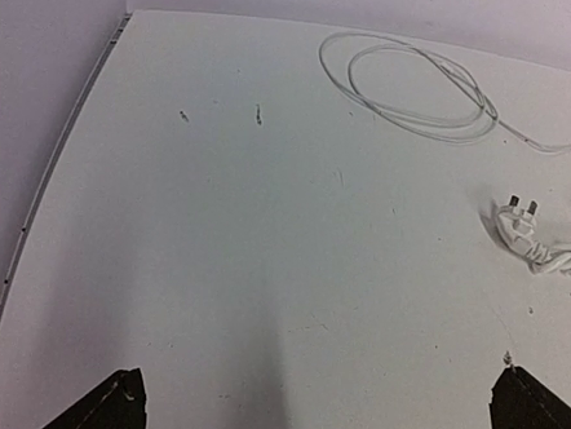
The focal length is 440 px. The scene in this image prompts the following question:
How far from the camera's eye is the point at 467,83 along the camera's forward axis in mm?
454

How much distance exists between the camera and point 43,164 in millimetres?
310

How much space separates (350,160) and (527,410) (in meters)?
0.283

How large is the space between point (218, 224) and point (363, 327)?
0.115 meters

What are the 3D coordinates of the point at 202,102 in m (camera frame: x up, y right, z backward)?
(0.096, -0.073, -0.370)

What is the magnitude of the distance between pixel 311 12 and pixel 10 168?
1.298 ft

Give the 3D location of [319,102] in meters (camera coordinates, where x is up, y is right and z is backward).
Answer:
(0.101, 0.031, -0.390)

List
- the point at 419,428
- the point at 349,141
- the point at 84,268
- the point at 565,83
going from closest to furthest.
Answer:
the point at 419,428, the point at 84,268, the point at 349,141, the point at 565,83

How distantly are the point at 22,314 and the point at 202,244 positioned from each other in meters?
0.124

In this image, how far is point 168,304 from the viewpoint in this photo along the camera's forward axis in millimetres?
250

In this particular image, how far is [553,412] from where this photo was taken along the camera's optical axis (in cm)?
6.8

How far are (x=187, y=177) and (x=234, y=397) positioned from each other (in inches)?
6.33

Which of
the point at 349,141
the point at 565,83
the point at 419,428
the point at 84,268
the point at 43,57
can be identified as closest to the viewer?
the point at 419,428

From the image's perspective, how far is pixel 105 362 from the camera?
22.2cm

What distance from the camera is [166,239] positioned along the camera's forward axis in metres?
0.278

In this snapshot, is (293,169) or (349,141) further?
(349,141)

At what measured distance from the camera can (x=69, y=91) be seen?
0.347 meters

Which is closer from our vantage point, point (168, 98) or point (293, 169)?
point (293, 169)

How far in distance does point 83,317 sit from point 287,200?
15.8cm

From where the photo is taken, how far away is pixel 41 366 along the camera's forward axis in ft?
0.697

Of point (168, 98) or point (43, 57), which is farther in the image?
point (168, 98)

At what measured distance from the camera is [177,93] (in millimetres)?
375

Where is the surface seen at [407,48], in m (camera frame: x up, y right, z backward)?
(0.198, 0.145, -0.486)
